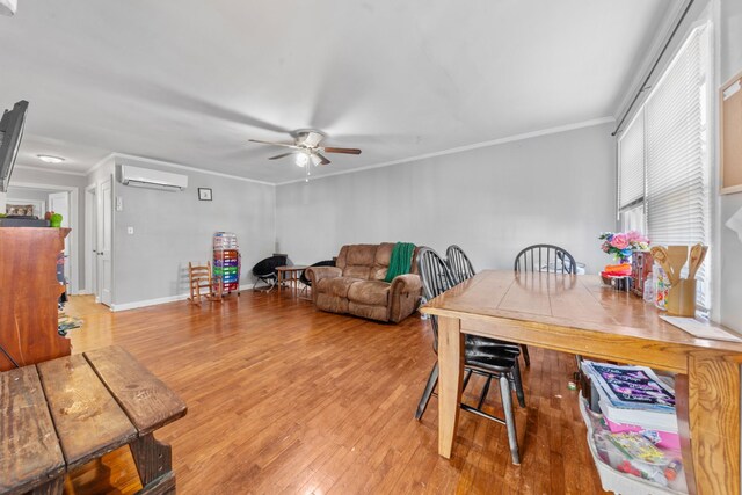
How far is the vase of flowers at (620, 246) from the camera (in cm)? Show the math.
Edges: (601, 248), (649, 245)
True size ~ 28.0 cm
Apparent size = sqrt((649 - 601)**2 + (248 - 245)**2) = 48 px
Focal length ~ 270 px
Depth = focal length * true size / apparent size = 270 * 28.0 / 48 = 157.5 cm
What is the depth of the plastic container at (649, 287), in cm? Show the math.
Edges: (650, 273), (650, 302)
True size ~ 13.8 cm
Apparent size = 302 - 273 = 29 px
Depth = focal length * true size / apparent size = 270 * 13.8 / 29 = 128.5 cm
